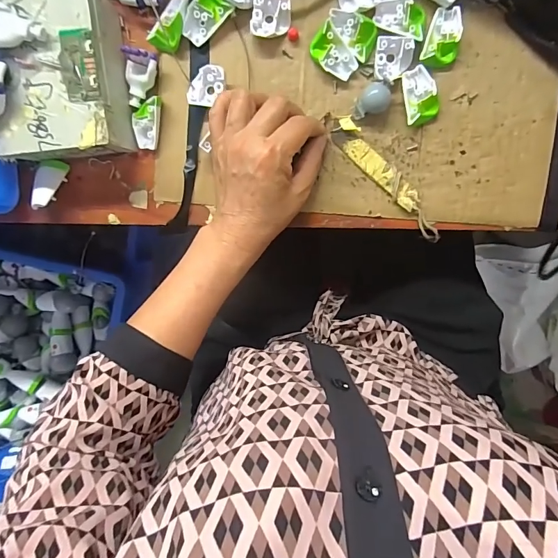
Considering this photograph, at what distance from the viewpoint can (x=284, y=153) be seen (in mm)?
284

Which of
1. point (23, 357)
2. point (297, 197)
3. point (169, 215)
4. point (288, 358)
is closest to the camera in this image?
point (288, 358)

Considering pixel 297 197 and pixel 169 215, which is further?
pixel 169 215

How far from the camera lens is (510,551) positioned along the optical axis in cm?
15.0

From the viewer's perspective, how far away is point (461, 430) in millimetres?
196

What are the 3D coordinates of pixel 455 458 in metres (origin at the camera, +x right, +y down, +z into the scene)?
(0.080, 0.081, 0.179)

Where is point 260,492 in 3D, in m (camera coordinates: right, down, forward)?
(-0.007, 0.089, 0.171)

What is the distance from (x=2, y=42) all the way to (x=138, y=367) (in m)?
0.262

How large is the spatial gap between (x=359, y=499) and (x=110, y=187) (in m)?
0.328

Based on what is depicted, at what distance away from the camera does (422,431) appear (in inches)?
7.82

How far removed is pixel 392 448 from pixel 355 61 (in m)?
0.291

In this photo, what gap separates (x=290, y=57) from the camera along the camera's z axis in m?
0.326

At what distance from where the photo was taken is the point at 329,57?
1.038 ft

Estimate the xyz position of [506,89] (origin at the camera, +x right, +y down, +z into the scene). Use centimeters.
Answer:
(19.3, -16.1, 31.4)

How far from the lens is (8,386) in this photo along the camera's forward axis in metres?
0.665

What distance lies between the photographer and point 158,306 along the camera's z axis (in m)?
0.316

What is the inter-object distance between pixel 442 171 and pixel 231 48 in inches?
8.37

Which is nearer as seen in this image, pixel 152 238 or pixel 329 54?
pixel 329 54

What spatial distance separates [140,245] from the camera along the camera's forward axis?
0.688 m

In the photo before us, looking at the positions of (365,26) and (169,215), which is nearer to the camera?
(365,26)

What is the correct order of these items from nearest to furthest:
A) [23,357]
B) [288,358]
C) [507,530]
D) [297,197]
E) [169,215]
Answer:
[507,530] → [288,358] → [297,197] → [169,215] → [23,357]

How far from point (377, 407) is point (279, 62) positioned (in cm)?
28.5

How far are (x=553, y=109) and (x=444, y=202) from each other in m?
0.117
